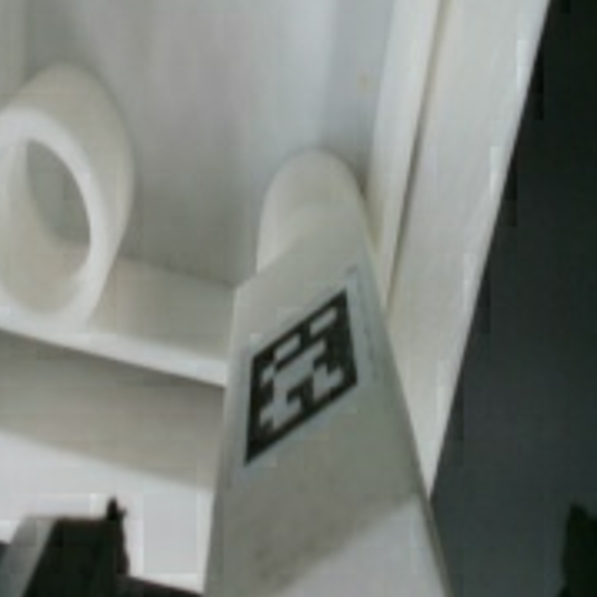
> which of the spot at 501,388 and the spot at 258,345 does the camera see from farther away
spot at 501,388
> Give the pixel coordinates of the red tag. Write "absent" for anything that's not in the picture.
absent
> checking depth order, the spot at 138,235 or the spot at 518,105 nearer the camera?
spot at 518,105
> Give the depth of the square tag relative to the camera. Answer in millimeters. Number only. Write "absent" for anything that's not in the picture.
94
